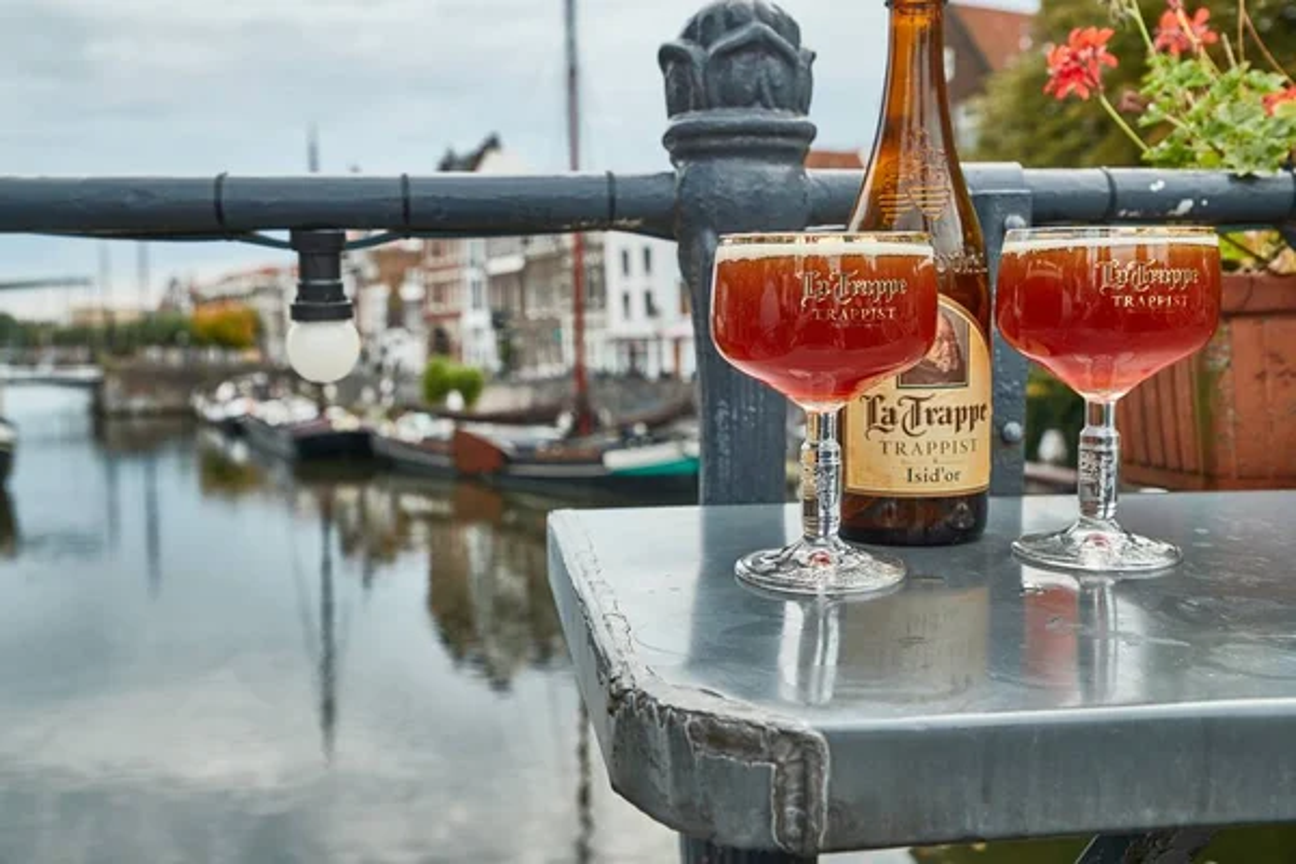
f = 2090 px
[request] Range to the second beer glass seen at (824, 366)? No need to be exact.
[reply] Approx. 1.00 m
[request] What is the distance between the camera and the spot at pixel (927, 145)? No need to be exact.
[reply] Approx. 1.04 m
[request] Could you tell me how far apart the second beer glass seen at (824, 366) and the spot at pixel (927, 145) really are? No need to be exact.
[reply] Approx. 0.13 m
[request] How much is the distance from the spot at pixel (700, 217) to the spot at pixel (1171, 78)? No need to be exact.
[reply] Approx. 0.28 m
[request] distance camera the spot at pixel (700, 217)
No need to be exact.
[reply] Approx. 1.08 m
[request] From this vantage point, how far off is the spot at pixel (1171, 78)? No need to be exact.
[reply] Approx. 1.15 m
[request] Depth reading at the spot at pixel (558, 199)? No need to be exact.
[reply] Approx. 1.08 m
